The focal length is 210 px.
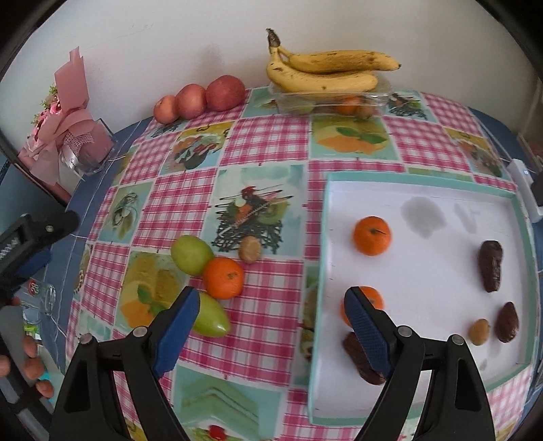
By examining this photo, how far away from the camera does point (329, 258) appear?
0.19 metres

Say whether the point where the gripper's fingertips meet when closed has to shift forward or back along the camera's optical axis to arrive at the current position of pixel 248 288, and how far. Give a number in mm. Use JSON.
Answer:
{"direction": "forward", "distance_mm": 72}

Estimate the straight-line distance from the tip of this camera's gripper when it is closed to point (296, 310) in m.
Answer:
0.07

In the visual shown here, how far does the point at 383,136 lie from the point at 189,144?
12.40 inches

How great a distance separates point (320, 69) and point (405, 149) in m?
0.17

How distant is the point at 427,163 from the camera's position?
204 mm

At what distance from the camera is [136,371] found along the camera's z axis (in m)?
0.05

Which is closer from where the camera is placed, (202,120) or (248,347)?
(248,347)

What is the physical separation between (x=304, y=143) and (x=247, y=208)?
0.386 ft

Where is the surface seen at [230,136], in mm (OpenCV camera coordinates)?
(-64, -156, 305)

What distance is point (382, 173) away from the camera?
18.5 cm

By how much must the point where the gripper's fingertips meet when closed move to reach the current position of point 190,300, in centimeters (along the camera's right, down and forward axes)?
(-4.2, -0.2, -3.2)

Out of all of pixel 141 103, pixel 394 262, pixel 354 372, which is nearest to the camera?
pixel 354 372

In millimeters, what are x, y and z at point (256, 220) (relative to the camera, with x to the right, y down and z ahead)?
(-16, -14, 232)

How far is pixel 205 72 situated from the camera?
0.35 meters

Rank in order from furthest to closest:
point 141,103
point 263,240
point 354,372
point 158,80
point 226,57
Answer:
point 141,103
point 158,80
point 226,57
point 263,240
point 354,372

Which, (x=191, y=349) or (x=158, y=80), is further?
(x=158, y=80)

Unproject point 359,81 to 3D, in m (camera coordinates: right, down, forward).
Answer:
(0.128, -0.218, 0.221)

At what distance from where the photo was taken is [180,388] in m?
0.16

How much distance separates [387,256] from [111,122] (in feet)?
2.68

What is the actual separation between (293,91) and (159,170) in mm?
254

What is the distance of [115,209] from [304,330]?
379 mm

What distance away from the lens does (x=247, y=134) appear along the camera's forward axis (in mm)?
296

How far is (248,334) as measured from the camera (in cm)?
18.1

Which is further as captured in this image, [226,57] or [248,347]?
[226,57]

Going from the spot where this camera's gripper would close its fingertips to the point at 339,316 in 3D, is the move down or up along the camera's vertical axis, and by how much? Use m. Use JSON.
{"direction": "down", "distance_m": 0.038}

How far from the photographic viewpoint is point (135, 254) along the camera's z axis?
0.828 feet
